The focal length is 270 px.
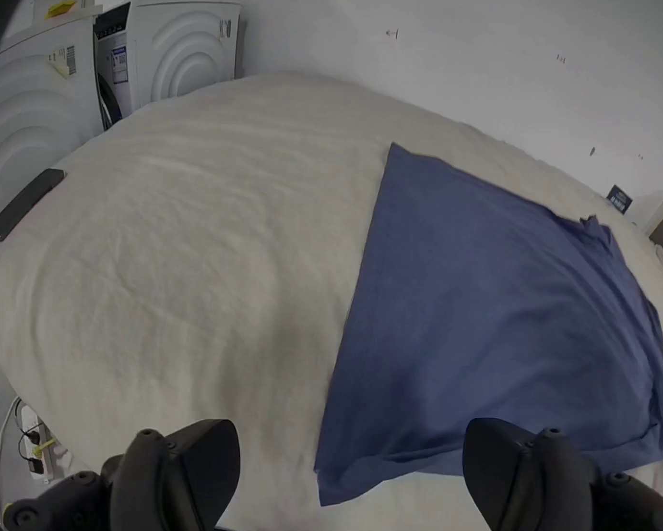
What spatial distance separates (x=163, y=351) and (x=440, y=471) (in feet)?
0.707

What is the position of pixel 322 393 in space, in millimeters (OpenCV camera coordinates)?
(-7, 85, 169)

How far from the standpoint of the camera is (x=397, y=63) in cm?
87.9

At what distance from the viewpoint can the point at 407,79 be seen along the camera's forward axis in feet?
2.991

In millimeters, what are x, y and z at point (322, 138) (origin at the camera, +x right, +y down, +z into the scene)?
(-18, -218, 438)

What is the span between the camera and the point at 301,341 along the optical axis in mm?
192

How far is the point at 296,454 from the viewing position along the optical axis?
139 millimetres

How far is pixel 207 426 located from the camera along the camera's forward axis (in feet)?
0.255

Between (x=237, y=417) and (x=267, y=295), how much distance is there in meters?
0.097

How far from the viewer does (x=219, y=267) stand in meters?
0.225

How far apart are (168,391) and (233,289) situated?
9.4 cm

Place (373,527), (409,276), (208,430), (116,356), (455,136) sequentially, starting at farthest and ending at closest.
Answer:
(455,136) > (409,276) > (116,356) > (373,527) > (208,430)

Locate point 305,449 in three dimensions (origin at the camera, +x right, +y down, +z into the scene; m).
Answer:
(-0.018, 0.113, 0.142)

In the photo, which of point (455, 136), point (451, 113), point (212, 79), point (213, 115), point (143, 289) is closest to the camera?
point (143, 289)

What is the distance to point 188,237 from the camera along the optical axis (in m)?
0.243

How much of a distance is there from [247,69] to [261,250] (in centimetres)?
123.9

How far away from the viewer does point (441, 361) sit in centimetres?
19.6

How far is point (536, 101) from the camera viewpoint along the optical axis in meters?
0.766

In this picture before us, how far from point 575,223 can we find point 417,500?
0.567 meters

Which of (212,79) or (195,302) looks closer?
(195,302)

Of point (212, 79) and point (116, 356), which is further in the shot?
point (212, 79)

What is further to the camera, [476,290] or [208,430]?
[476,290]

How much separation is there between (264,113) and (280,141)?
0.153 metres
